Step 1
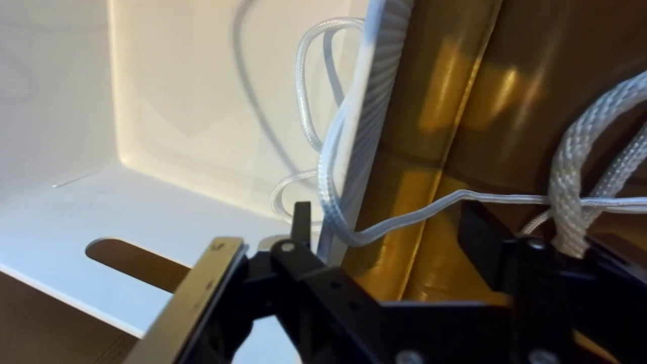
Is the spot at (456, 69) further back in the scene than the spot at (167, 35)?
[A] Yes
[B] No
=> [B] No
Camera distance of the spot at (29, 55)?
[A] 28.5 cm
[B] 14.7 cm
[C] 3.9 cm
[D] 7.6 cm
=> [A] 28.5 cm
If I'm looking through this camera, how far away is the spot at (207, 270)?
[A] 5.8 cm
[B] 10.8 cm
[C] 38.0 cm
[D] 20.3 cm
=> [B] 10.8 cm
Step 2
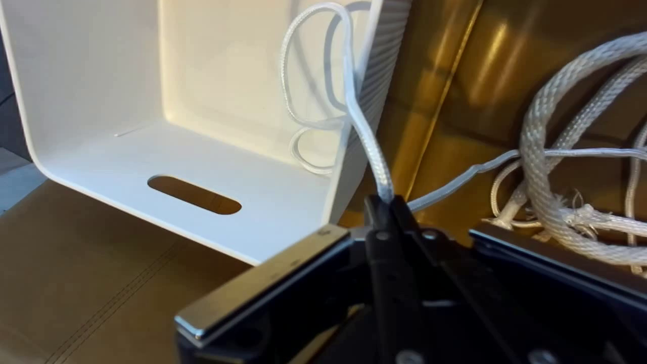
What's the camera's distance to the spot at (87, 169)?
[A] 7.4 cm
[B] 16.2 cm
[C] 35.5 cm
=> [C] 35.5 cm
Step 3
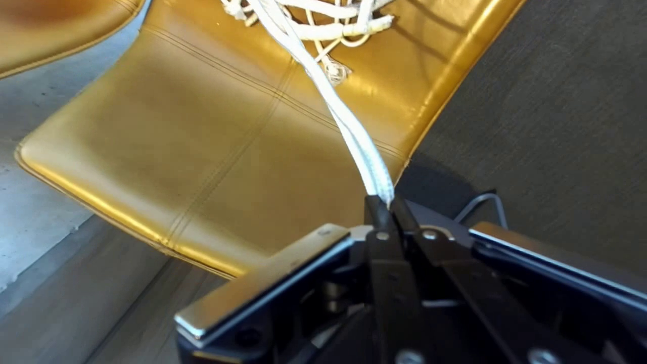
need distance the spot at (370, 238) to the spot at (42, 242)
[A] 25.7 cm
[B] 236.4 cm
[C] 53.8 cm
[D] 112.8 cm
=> [C] 53.8 cm
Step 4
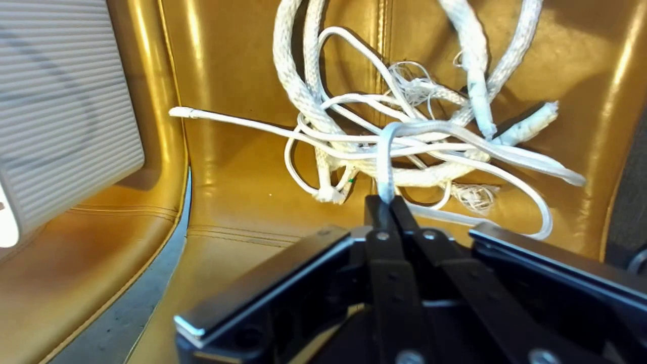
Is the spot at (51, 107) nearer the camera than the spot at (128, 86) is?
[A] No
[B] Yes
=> [B] Yes
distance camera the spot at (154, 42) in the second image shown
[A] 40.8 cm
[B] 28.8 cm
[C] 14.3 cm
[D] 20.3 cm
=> [A] 40.8 cm
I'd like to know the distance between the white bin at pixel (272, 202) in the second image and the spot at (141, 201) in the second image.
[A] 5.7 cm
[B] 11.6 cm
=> [B] 11.6 cm
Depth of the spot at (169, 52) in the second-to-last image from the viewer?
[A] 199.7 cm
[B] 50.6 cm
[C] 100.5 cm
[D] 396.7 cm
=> [B] 50.6 cm
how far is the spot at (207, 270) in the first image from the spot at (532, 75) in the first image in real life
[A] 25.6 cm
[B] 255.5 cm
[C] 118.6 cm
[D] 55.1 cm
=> [A] 25.6 cm
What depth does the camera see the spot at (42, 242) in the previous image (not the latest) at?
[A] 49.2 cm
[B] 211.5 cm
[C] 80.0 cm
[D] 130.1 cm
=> [A] 49.2 cm
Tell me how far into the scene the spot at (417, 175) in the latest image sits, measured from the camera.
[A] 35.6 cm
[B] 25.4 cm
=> [A] 35.6 cm
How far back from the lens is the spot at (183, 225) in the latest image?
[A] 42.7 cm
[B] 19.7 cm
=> [A] 42.7 cm
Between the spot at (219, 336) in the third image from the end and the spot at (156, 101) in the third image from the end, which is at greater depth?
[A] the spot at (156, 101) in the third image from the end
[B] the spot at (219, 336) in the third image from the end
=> [A] the spot at (156, 101) in the third image from the end
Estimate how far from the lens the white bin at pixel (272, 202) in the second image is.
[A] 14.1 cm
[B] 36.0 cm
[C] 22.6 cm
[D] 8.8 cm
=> [B] 36.0 cm
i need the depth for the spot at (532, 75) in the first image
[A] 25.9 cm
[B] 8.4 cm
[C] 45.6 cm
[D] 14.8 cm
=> [A] 25.9 cm
